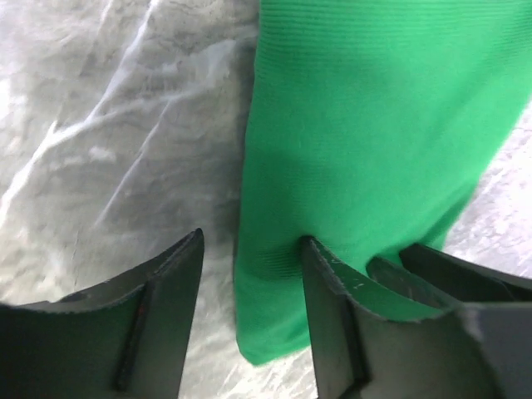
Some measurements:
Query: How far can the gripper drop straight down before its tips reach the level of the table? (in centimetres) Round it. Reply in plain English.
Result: I'd estimate 2 cm.
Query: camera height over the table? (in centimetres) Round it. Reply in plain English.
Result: It's 13 cm up.
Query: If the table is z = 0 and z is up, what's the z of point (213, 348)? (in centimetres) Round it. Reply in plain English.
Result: Its height is 0 cm.
